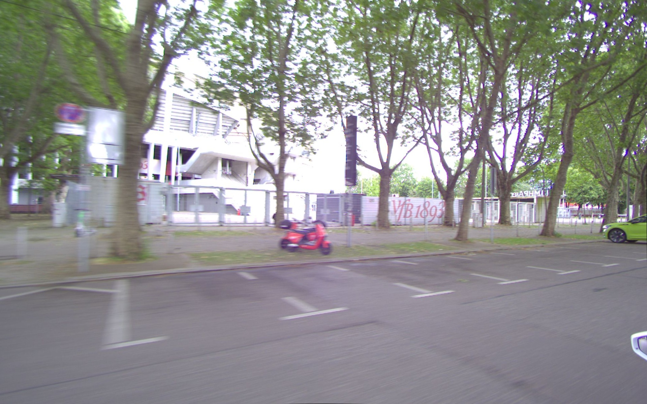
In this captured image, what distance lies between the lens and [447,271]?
316 inches

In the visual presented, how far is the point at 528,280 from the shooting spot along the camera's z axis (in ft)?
23.5

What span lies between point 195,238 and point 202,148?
160 feet

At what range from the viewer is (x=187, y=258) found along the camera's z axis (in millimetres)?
9372

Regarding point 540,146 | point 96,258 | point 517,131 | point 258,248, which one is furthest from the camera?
point 540,146

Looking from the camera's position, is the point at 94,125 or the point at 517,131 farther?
the point at 517,131

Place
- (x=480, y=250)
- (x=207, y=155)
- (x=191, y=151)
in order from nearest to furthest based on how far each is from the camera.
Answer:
(x=480, y=250) → (x=207, y=155) → (x=191, y=151)

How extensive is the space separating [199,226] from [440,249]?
13066mm

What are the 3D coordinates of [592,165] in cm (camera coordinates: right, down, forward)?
(3449, -483, 4293)

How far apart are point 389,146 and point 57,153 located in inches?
1187

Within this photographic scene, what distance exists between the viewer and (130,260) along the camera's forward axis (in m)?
8.44

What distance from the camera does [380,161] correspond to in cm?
2224

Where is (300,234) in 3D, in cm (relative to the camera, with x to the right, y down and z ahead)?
(-87, 98, 1133)

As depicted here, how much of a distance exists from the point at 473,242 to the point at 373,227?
7.35 meters

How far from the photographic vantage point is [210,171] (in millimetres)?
62149

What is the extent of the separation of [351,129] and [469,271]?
23.4 ft

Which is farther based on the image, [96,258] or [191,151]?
[191,151]

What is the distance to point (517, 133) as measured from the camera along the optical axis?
26.9 metres

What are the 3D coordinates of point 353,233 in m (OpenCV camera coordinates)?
(1.45, 1.46, 17.64)

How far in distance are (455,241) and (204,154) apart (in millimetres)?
54163

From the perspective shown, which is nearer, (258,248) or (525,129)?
(258,248)

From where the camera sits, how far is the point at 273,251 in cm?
1087

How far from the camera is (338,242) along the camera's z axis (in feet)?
43.9
